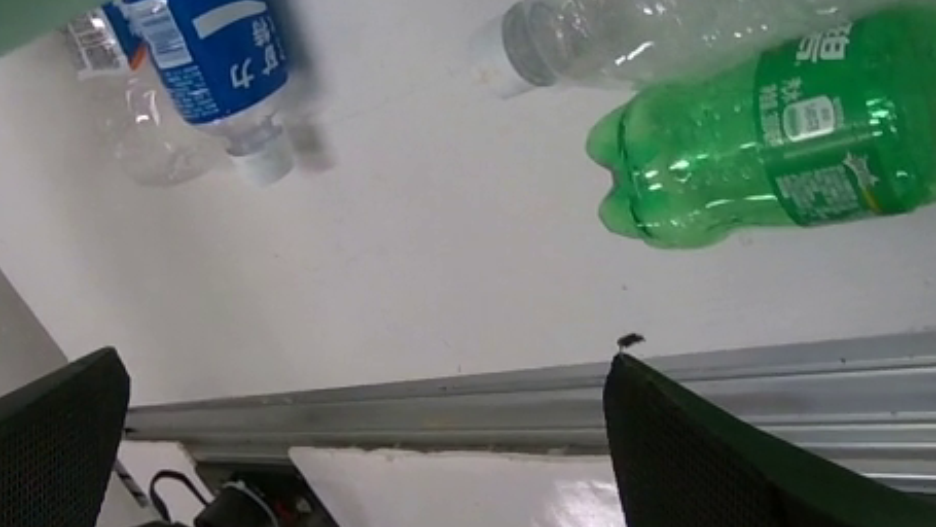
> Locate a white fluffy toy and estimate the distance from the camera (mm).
I can't answer that: there isn't a white fluffy toy in the photo.
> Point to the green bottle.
[809, 134]
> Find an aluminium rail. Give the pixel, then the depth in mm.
[562, 392], 450 mm
